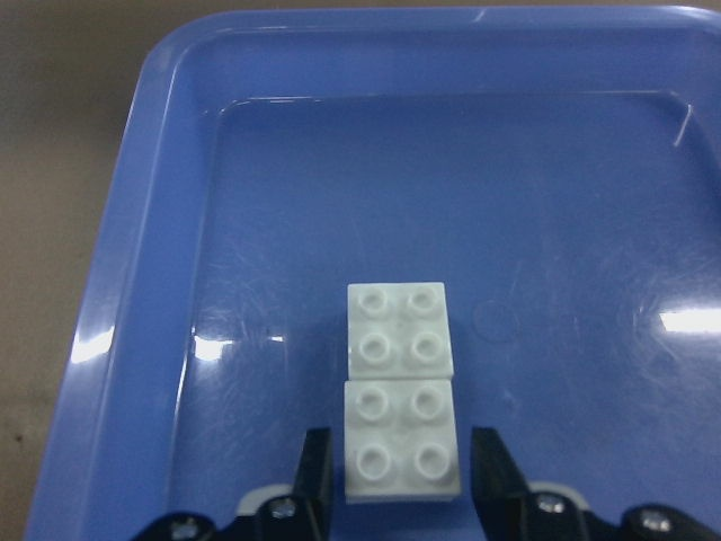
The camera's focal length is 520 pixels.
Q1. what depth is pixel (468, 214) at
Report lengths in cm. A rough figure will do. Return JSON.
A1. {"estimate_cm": 21}

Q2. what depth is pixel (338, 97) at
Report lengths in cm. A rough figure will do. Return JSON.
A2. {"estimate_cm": 24}

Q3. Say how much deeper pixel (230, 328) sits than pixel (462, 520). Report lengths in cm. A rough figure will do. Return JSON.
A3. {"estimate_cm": 3}

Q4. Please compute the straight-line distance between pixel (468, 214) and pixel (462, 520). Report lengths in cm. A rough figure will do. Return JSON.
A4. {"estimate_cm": 11}

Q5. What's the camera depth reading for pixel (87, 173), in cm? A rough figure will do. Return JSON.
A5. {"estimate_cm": 22}

